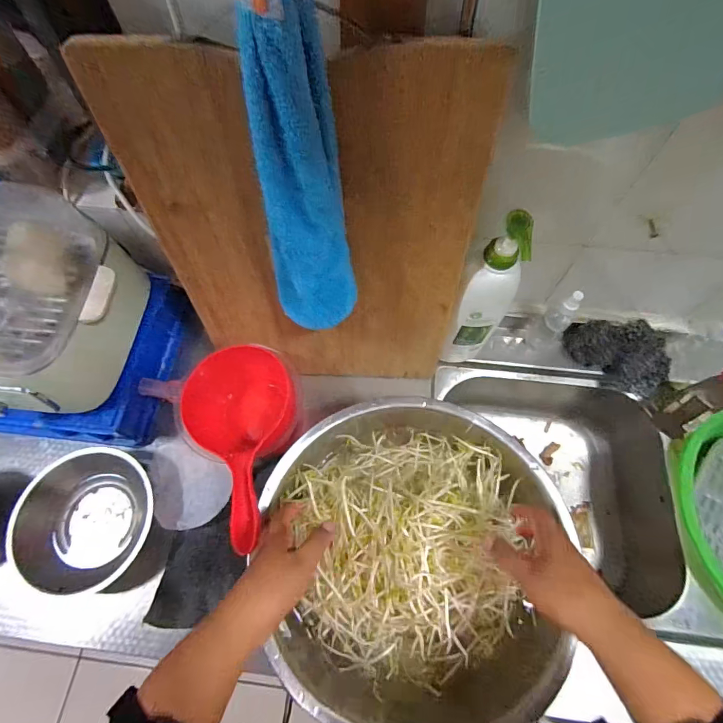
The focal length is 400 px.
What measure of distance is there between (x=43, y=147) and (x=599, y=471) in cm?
98.4

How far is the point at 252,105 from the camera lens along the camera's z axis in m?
0.280

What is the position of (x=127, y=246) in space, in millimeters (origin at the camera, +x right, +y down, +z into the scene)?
(-349, -172, 599)

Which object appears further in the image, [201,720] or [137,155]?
[137,155]

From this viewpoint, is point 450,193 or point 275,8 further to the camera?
point 450,193

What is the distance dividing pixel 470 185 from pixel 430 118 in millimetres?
72

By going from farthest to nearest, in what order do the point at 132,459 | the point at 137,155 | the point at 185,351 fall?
1. the point at 185,351
2. the point at 132,459
3. the point at 137,155

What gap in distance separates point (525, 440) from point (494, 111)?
2.072 feet

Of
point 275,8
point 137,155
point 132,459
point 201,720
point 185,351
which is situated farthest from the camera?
point 185,351

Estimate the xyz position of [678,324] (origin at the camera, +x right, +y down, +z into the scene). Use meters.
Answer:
(0.497, -0.058, 0.630)

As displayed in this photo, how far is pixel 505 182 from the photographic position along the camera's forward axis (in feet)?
1.911

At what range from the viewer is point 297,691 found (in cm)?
39.1

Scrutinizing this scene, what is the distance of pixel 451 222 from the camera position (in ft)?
1.332

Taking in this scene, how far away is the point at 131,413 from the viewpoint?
57.2 cm

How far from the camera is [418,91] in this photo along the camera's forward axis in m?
0.310

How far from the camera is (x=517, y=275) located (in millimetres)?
479

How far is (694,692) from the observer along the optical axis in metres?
0.268

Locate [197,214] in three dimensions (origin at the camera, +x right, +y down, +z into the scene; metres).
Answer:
(-0.164, -0.147, 0.401)

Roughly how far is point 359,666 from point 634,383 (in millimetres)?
548

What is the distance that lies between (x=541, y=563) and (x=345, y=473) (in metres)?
0.264

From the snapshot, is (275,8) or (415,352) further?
(415,352)

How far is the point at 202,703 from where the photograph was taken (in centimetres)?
27.7

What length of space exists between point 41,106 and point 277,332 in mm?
394
